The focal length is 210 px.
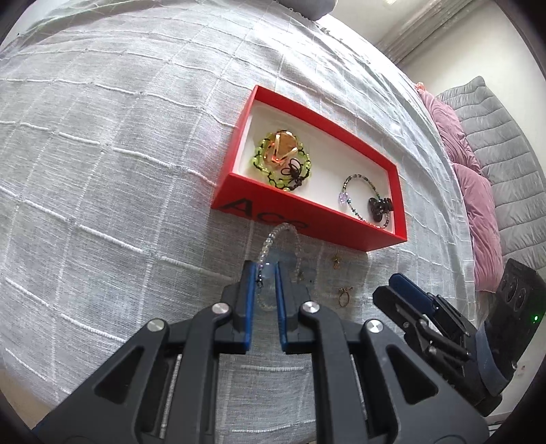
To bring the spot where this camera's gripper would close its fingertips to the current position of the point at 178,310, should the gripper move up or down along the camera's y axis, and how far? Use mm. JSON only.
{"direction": "down", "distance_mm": 32}

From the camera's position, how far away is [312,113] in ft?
0.550

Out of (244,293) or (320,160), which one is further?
(320,160)

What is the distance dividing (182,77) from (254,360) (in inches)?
11.26

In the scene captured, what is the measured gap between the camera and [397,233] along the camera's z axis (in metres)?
0.183

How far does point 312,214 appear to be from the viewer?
146mm

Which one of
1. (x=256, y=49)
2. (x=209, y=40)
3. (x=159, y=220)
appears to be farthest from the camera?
(x=256, y=49)

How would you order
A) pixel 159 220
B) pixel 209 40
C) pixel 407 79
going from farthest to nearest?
pixel 407 79
pixel 209 40
pixel 159 220

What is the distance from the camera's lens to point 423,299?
0.468 ft

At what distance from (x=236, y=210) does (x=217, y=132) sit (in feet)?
0.267

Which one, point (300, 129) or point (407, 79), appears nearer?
point (300, 129)

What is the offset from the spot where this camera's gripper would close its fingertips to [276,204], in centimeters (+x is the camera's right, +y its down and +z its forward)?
(0.9, -4.2, 0.9)

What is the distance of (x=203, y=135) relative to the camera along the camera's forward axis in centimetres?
17.4

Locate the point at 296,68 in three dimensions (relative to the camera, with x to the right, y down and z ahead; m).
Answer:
(0.051, -0.233, 0.273)

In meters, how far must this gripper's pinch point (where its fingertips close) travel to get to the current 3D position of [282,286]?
0.038

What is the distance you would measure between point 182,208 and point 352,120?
0.955ft

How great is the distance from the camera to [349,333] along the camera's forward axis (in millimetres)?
65

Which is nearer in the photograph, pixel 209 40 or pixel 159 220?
pixel 159 220

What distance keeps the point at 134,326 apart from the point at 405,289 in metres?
0.230

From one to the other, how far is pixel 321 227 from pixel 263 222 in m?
0.048

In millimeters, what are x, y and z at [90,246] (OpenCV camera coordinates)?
(-124, 23, 112)

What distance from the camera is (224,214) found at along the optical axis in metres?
0.165

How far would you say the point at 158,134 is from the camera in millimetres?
157

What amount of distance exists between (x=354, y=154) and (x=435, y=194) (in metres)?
0.396

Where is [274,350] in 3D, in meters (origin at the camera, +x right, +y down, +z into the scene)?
(0.008, 0.110, 0.144)

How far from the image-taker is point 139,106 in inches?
6.13

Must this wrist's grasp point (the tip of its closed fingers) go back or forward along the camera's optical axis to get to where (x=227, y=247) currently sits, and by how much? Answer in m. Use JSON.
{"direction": "forward", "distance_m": 0.027}
